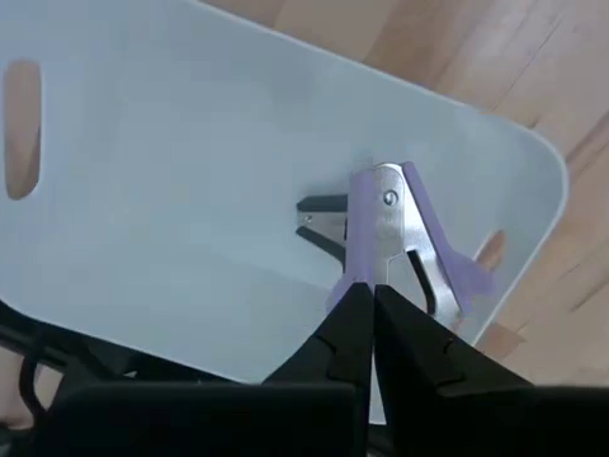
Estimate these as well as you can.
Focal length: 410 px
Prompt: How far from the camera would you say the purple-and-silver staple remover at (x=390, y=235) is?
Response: 4.7 inches

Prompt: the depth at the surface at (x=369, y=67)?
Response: 7.5 inches

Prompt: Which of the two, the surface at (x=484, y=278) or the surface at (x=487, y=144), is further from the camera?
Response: The surface at (x=487, y=144)

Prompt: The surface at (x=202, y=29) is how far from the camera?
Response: 7.6 inches

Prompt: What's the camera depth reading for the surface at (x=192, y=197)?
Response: 9.1 inches

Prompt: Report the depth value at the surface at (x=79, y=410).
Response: 1.5 inches

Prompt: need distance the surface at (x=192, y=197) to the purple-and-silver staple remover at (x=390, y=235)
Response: 5.6 inches

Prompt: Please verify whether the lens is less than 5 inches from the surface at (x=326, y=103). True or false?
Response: False

